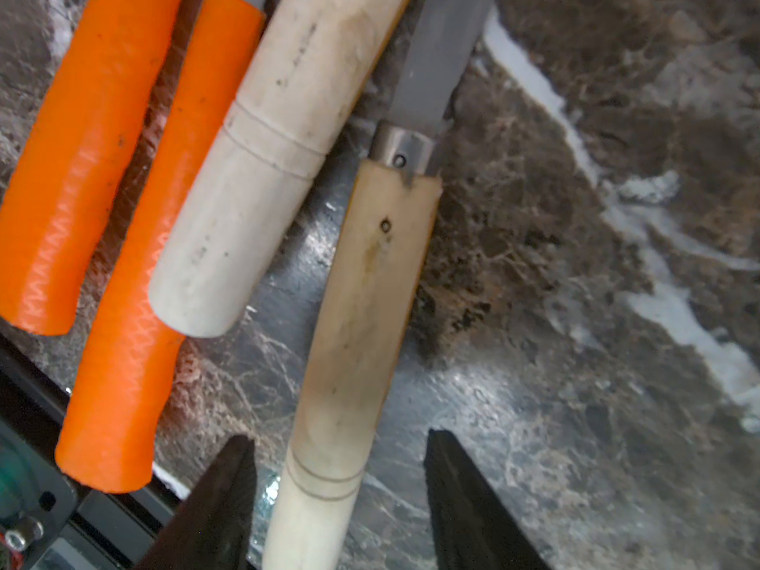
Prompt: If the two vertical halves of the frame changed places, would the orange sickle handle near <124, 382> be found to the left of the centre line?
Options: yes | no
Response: no

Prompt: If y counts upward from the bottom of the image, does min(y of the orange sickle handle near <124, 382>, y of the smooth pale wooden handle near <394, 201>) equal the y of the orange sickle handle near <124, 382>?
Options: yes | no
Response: yes

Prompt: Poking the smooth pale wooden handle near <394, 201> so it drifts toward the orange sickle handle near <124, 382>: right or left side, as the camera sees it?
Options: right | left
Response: right

